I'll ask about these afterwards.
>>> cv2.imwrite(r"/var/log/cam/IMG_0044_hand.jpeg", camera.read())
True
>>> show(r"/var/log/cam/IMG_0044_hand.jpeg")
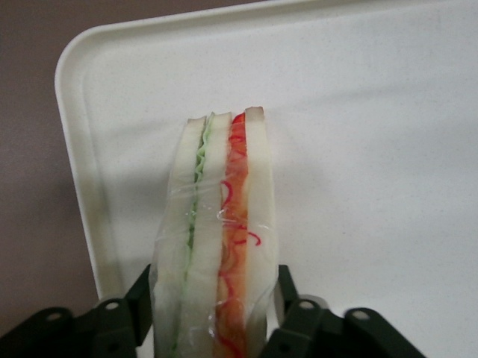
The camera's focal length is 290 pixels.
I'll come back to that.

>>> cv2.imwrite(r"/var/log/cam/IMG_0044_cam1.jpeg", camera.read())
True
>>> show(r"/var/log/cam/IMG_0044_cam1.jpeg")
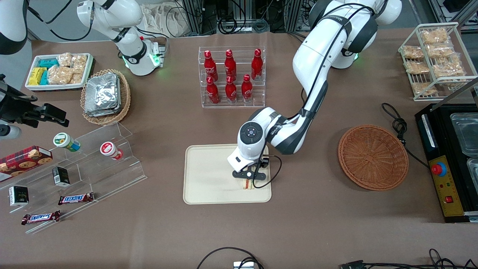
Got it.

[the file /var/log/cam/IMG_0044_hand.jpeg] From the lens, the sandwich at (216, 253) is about 0.119 m away.
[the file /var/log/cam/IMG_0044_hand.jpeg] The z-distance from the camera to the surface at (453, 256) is 0.191 m.
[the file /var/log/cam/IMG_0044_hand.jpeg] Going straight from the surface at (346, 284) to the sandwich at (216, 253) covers 0.116 m.
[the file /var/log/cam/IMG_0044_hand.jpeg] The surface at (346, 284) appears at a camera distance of 0.193 m.
